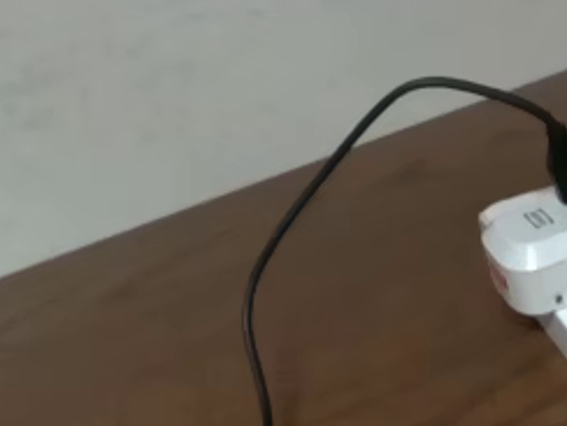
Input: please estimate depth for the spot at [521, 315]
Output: It's roughly 36.9 centimeters from the lens.
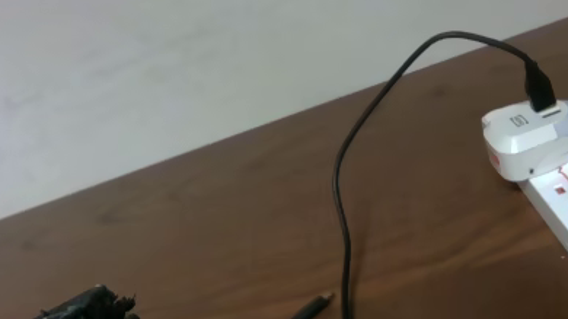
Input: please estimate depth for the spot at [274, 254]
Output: It's roughly 40.7 centimeters from the lens.
